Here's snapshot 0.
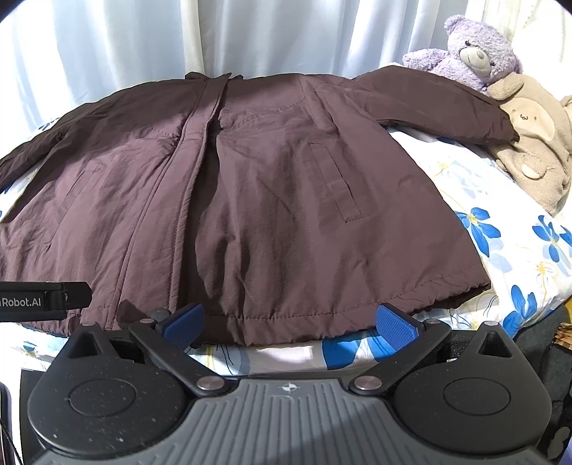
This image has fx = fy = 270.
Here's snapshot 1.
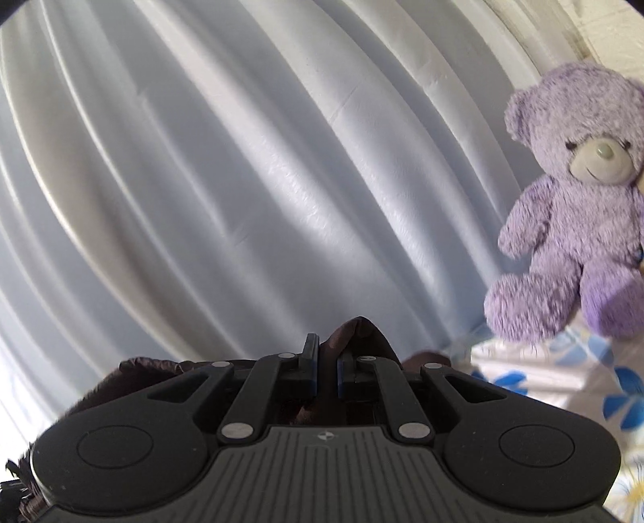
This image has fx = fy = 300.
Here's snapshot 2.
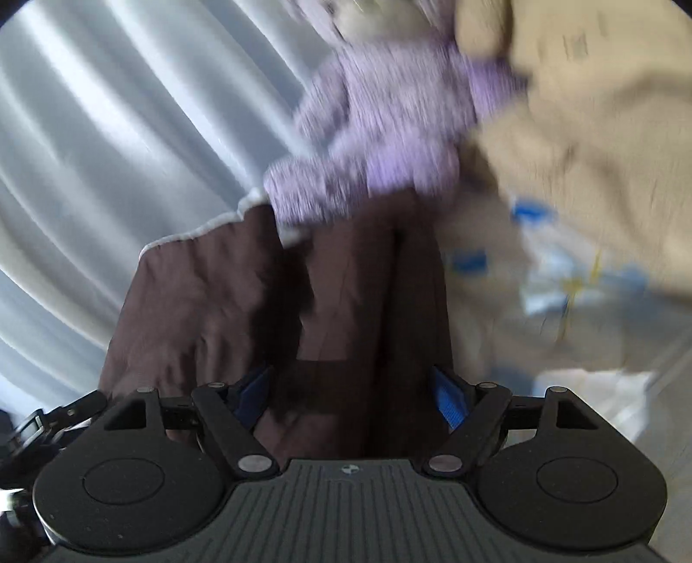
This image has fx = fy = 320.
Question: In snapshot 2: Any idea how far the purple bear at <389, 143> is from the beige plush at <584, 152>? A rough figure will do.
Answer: About 18 cm

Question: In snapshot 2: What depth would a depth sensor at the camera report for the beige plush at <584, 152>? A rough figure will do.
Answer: About 15 cm

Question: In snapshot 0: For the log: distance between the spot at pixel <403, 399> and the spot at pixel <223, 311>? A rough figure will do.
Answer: About 16 cm

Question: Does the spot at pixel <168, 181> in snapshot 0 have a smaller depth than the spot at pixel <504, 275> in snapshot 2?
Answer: Nope

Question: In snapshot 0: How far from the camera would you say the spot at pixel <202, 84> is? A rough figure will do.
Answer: About 47 cm

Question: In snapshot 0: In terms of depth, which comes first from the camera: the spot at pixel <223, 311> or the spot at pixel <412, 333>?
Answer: The spot at pixel <412, 333>

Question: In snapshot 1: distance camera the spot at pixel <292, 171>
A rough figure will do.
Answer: About 43 cm

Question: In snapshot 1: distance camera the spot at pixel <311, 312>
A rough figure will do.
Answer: About 52 cm

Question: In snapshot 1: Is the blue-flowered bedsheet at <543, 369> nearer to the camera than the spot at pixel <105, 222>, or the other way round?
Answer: The blue-flowered bedsheet at <543, 369>

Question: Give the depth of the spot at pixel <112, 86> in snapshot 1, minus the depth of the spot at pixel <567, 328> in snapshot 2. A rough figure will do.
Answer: 18 cm

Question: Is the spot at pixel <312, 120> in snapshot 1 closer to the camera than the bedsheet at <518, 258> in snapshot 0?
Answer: Nope

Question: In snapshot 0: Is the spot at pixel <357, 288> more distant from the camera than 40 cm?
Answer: Nope

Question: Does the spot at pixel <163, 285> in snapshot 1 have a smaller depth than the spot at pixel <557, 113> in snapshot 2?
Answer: Nope

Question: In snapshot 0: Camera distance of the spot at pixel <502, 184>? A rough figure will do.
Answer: About 33 cm

